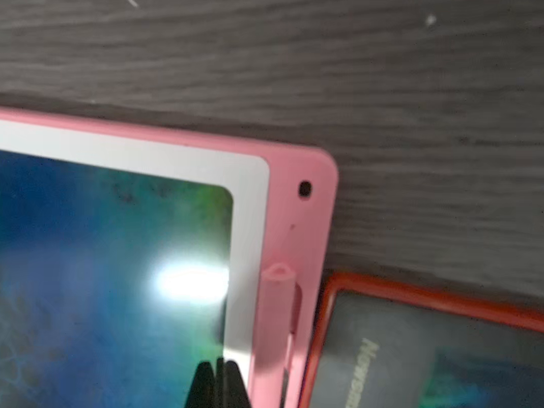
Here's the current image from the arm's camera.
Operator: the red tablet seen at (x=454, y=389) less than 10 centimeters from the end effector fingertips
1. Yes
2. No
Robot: 1
